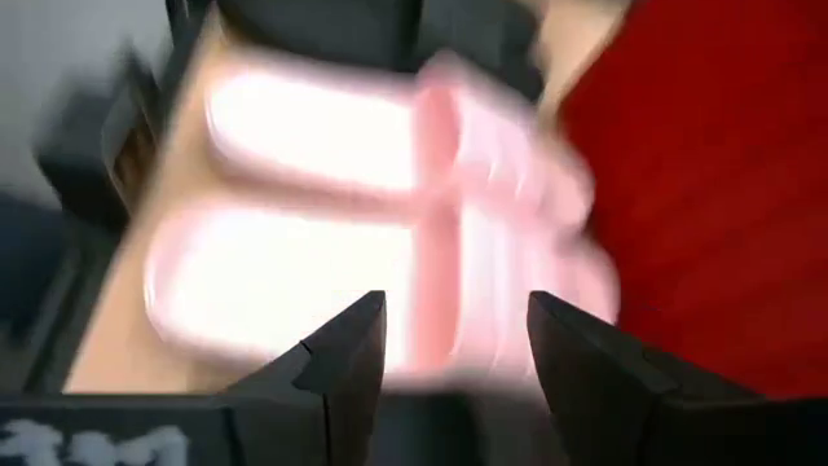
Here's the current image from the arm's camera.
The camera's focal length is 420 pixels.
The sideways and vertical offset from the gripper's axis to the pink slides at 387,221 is 2.8 cm to the left and 2.7 cm down.
